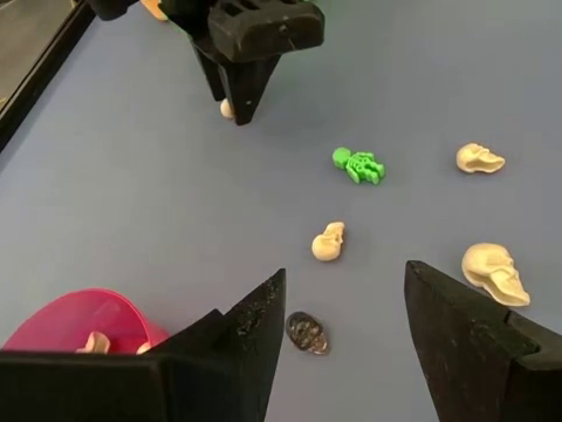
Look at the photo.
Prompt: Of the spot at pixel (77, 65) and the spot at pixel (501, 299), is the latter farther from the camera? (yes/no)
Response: No

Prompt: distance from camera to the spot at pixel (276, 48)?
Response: 0.192 meters

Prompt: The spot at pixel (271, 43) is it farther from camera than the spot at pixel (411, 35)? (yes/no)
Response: No

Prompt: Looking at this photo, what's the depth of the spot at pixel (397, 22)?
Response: 0.295 meters

